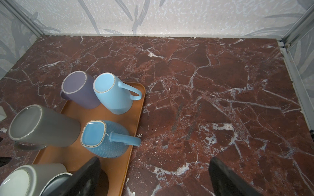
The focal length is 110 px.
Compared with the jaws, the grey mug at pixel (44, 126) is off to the left.
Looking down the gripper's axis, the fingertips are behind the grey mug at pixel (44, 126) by 5.3 in.
